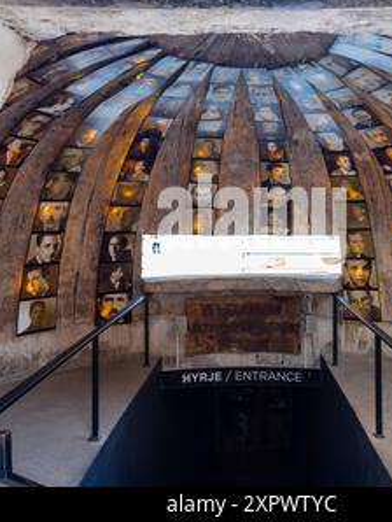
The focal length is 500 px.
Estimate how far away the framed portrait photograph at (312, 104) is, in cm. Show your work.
Opposite edges: (295, 97), (326, 111)
True size ≈ 43.5 cm
Apparent size = √((326 − 295)² + (111 − 97)²) = 34 px
Distance = focal length × true size ÷ apparent size = 500 × 43.5 ÷ 34 = 639.7 cm
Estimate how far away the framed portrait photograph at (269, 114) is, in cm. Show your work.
Opposite edges: (254, 113), (279, 113)
True size ≈ 35.0 cm
Apparent size = 279 − 254 = 25 px
Distance = focal length × true size ÷ apparent size = 500 × 35.0 ÷ 25 = 700.0 cm
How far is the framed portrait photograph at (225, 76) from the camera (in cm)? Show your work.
Opposite edges: (211, 74), (239, 75)
True size ≈ 33.8 cm
Apparent size = √((239 − 211)² + (75 − 74)²) = 28 px
Distance = focal length × true size ÷ apparent size = 500 × 33.8 ÷ 28 = 603.6 cm
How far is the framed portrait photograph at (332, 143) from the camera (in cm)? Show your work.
Opposite edges: (318, 141), (344, 141)
True size ≈ 35.8 cm
Apparent size = 344 − 318 = 26 px
Distance = focal length × true size ÷ apparent size = 500 × 35.8 ÷ 26 = 688.5 cm
